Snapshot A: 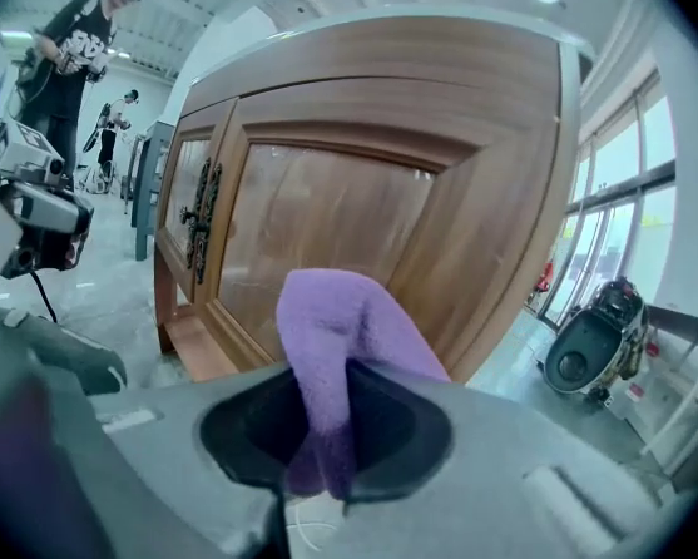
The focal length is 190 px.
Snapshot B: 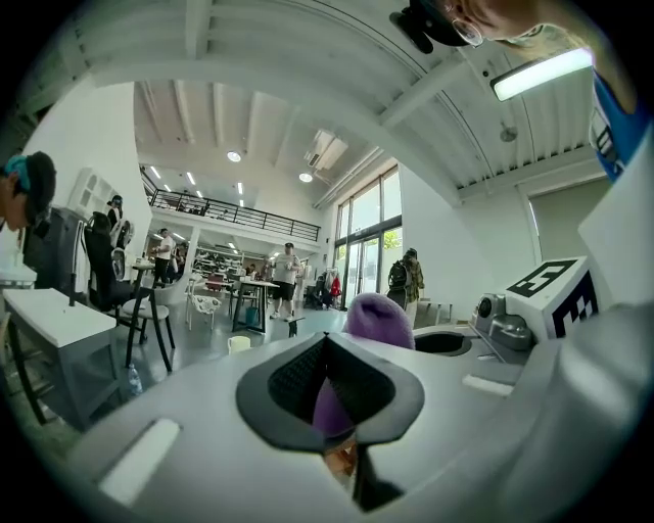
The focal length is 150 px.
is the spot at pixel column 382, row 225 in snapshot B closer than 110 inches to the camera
no

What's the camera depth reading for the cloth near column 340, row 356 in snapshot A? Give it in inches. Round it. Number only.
3

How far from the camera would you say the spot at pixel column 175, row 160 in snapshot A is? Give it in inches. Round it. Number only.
10

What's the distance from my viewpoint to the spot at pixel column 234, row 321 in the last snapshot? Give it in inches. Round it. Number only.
79

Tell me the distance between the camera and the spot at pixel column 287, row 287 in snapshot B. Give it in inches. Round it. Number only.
116

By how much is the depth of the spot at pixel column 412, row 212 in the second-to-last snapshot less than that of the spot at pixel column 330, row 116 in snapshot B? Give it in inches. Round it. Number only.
42

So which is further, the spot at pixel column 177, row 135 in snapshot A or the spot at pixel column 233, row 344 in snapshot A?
spot at pixel column 177, row 135 in snapshot A

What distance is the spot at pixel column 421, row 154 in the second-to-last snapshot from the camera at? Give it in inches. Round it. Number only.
3

